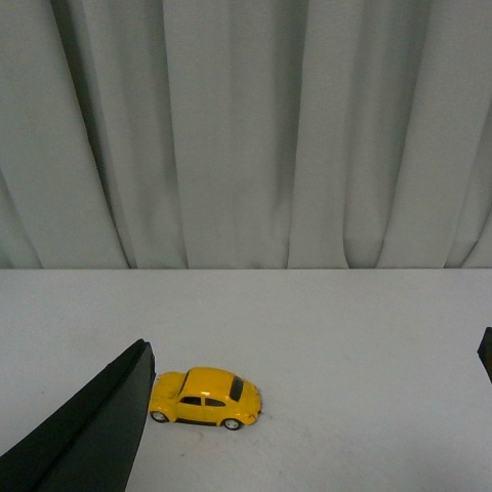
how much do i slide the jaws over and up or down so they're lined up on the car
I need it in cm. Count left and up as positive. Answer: +6.1, -22.3
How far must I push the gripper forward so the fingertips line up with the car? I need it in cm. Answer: 17.4
